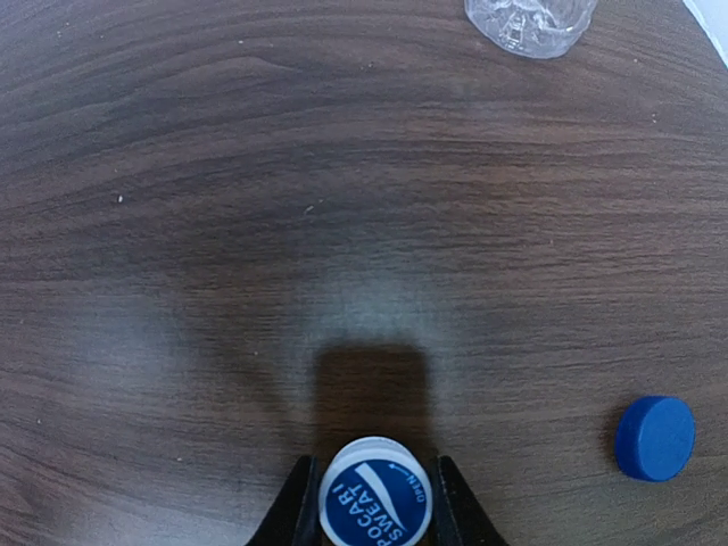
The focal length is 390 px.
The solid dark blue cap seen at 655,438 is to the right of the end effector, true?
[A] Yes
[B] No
A
